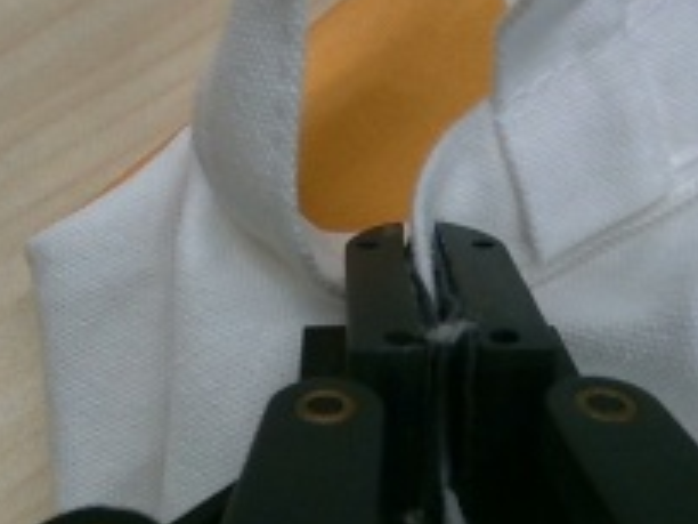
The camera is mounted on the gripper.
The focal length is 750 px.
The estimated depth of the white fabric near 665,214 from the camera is 12.2cm.
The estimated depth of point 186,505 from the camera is 9.7cm.
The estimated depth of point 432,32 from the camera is 13.7cm.
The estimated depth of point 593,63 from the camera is 13.5cm.
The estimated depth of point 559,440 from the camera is 6.7cm.
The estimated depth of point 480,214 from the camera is 12.5cm.
